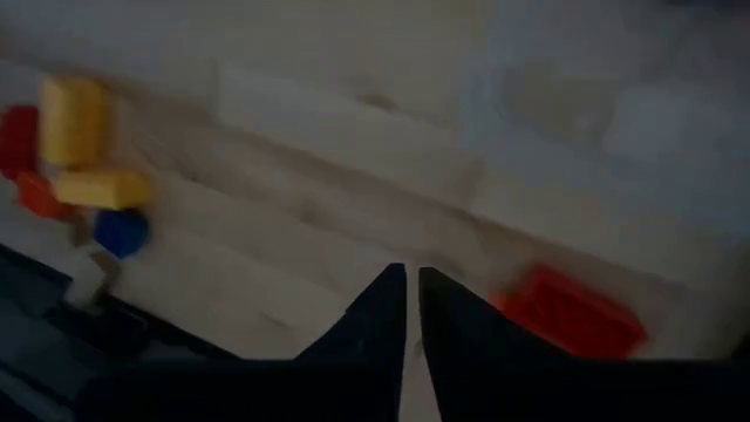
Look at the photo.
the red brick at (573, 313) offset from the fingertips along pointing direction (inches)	3.4
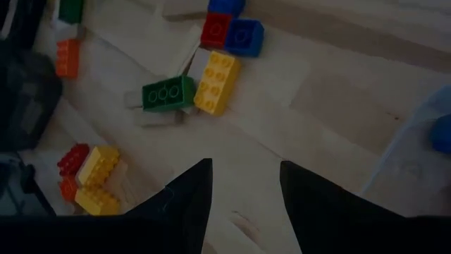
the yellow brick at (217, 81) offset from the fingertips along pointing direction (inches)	6.1
